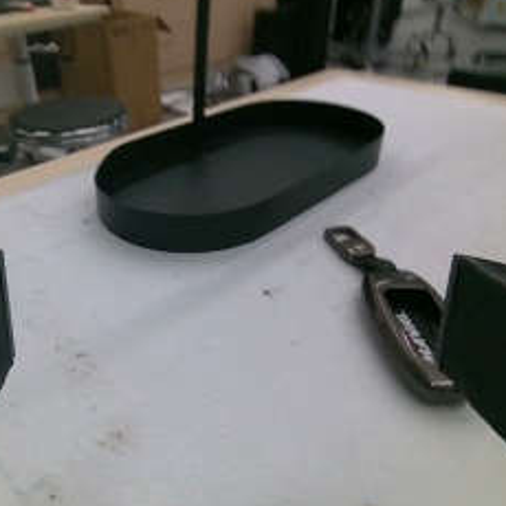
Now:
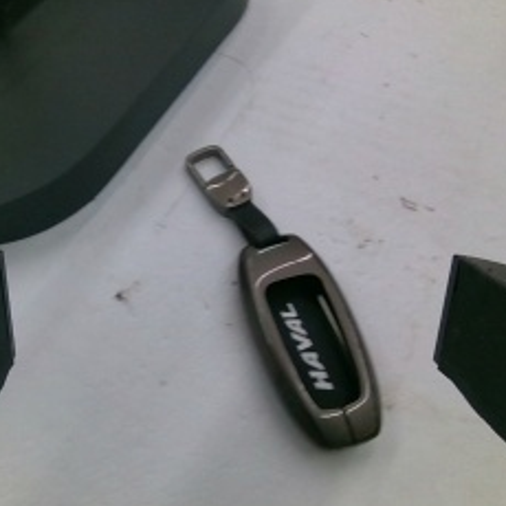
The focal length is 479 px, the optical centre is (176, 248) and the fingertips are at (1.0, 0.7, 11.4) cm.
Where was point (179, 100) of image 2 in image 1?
[321, 203]
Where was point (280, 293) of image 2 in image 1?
[395, 303]
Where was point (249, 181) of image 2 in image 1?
[373, 245]
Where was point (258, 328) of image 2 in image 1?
[375, 320]
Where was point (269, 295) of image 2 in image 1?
[387, 296]
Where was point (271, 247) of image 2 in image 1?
[391, 272]
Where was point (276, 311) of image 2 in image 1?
[392, 309]
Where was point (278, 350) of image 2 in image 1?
[393, 329]
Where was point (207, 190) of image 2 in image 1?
[340, 244]
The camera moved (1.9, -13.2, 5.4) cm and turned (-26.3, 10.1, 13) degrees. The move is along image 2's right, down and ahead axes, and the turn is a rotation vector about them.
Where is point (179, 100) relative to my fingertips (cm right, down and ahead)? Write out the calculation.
In image 1: (321, 203)
Lens distortion: small
With the camera's turn undone = (321, 203) rotated by (26.3, -10.1, -13) degrees = (206, -68)
Parallax in y = -68 - 100 = -168 px
Pixels from centre = -68 - 248 = -316 px
Depth = (focal length * move down - pixels from centre * move ahead) / parallax = (479 * (-13.2) - (-316) * 5.4) / (-168) = (-6322.8 - (-1706.4)) / (-168) = -4616.4 / (-168) = 27.5 cm
Right of the camera = (x - centre x) * depth / focal length = (179 - 176) * 27.5 / 479 = 0.2 cm
Down from the camera = (y - centre y) * depth / focal length = (100 - 248) * 27.5 / 479 = -8.5 cm
Offset = (right, down, depth) - fingertips = (0.2, -8.5, 27.5) - (1.0, 0.7, 11.4) = (-0.8, -9.2, 16.1) cm
Between the fingers? no
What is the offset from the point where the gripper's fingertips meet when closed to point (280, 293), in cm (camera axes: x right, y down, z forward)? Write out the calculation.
In image 1: (395, 303)
Lens distortion: small
With the camera's turn undone = (395, 303) rotated by (26.3, -10.1, -13) degrees = (293, 38)
Parallax in y = 38 - 293 = -255 px
Pixels from centre = 38 - 248 = -210 px
Depth = (focal length * move down - pixels from centre * move ahead) / parallax = (479 * (-13.2) - (-210) * 5.4) / (-255) = (-6322.8 - (-1134)) / (-255) = -5188.8 / (-255) = 20.3 cm
Right of the camera = (x - centre x) * depth / focal length = (280 - 176) * 20.3 / 479 = 4.4 cm
Down from the camera = (y - centre y) * depth / focal length = (293 - 248) * 20.3 / 479 = 1.9 cm
Offset = (right, down, depth) - fingertips = (4.4, 1.9, 20.3) - (1.0, 0.7, 11.4) = (3.4, 1.2, 8.9) cm
Between the fingers? no
